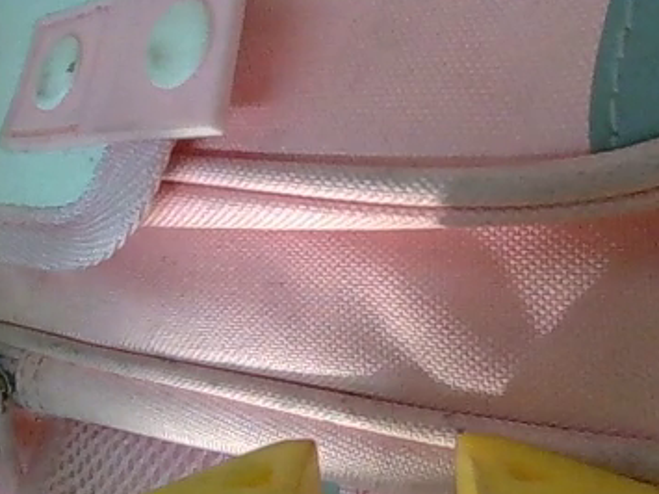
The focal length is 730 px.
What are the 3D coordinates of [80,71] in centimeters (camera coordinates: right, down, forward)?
(-3.9, -2.8, 11.5)

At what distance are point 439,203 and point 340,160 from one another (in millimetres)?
16

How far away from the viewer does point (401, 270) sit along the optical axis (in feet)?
0.33

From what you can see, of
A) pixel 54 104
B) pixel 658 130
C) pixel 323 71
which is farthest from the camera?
pixel 54 104

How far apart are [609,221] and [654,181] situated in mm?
11

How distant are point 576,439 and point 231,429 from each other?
56mm

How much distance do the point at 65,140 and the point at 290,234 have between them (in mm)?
39

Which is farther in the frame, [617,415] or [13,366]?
[13,366]

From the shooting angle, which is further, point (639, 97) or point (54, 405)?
point (54, 405)

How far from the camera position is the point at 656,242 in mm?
83

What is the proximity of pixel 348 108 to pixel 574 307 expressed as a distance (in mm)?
39

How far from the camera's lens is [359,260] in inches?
4.05

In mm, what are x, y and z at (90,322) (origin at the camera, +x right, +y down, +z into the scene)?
(-45, 14, 141)

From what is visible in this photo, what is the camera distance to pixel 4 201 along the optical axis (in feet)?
0.44

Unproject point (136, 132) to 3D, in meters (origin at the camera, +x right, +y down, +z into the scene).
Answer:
(-0.027, -0.016, 0.102)

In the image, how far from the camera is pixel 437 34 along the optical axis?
9.1 centimetres

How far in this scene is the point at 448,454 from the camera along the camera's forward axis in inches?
3.81

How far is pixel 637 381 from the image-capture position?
0.280 feet

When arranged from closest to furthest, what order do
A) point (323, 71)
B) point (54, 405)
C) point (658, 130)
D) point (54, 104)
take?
point (658, 130) < point (323, 71) < point (54, 104) < point (54, 405)

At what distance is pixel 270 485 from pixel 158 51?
0.194 ft

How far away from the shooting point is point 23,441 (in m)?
0.16

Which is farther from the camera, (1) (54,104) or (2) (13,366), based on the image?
(2) (13,366)

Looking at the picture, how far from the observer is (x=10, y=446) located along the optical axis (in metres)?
0.16
